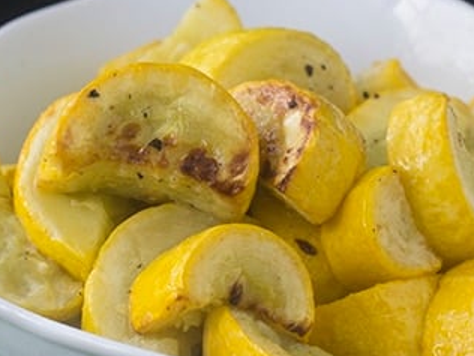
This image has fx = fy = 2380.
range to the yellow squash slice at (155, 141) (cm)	49.1
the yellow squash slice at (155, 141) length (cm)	4.2
